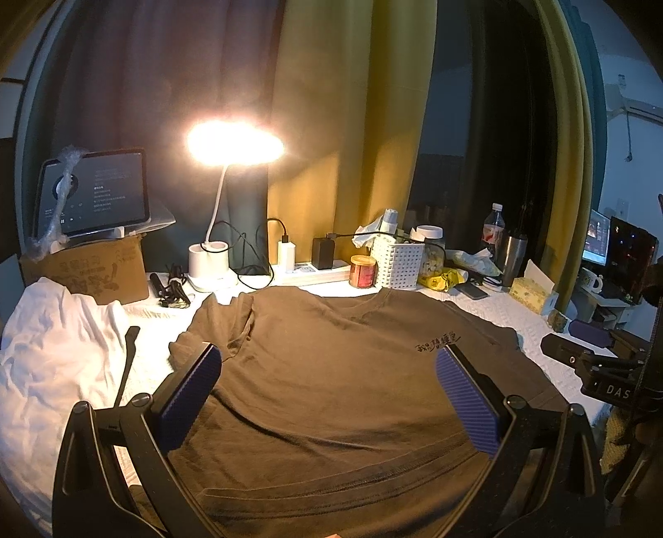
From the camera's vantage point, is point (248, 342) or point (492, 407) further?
point (248, 342)

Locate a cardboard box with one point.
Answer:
(95, 273)

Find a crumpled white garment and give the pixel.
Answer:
[53,352]

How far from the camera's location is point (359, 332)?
394 millimetres

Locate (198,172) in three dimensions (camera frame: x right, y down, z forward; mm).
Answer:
(-258, -195, 422)

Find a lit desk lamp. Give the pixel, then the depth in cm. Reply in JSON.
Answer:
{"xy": [231, 143], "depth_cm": 32.7}

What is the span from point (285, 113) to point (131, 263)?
407 mm

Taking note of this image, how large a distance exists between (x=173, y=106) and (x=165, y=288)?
14.02 inches

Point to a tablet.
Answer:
(95, 190)

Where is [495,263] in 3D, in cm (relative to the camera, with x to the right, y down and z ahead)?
(50.3, -2.3, 64.4)

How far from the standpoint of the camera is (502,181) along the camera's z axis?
2.802ft

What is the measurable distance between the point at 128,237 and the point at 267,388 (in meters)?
0.33

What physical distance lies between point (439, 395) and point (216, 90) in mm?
605

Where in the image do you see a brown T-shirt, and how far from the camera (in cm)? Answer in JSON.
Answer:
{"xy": [331, 397], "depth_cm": 26.3}

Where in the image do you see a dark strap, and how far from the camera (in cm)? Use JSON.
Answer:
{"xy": [129, 352], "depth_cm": 24.8}

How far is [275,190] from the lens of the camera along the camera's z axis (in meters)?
0.51

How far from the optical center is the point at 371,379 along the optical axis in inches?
11.70

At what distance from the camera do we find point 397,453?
0.19 metres

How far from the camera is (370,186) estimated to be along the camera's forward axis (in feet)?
1.87

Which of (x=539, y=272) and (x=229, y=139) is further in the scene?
(x=539, y=272)

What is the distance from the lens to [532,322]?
17.13 inches

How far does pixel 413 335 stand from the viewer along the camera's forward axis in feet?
1.29
